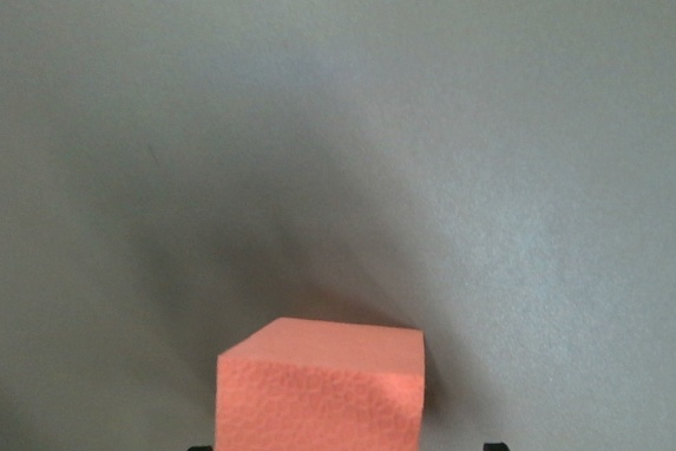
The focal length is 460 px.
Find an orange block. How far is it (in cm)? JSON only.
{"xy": [319, 417], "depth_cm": 12.2}
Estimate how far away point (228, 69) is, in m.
0.176
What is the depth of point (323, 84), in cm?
17.5
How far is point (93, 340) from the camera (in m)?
0.190
